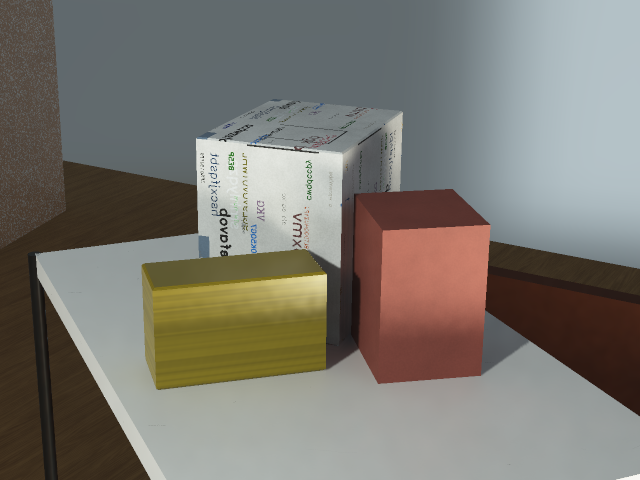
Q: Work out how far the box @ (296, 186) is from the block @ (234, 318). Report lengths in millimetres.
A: 73 mm.
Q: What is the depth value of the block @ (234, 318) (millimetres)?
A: 516 mm.
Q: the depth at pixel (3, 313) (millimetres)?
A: 4573 mm.
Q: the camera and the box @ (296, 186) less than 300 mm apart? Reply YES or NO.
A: NO.
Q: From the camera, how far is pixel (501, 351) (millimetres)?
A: 562 mm.
